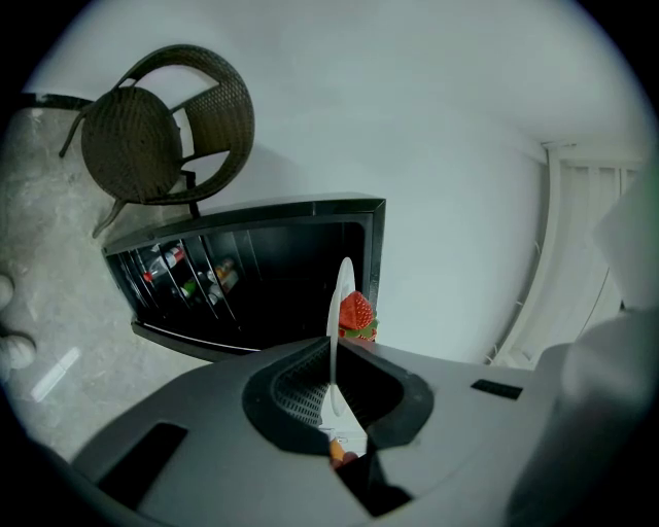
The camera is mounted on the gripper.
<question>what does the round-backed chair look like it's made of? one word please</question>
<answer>wicker</answer>
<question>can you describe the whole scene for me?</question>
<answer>a gripper is holding a thin white plate edge-on, with a red strawberry shape beside it, in front of a black open cabinet or fridge with some bottles behind dark bars. a dark brown woven chair stands next to it against a pale wall, on a shiny grey floor. the view is a wide fisheye shot and looks turned on its side.</answer>
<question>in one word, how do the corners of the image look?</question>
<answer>dark</answer>
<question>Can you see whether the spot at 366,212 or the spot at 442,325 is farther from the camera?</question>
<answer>The spot at 442,325</answer>
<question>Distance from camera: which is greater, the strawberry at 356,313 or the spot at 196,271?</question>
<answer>The spot at 196,271</answer>
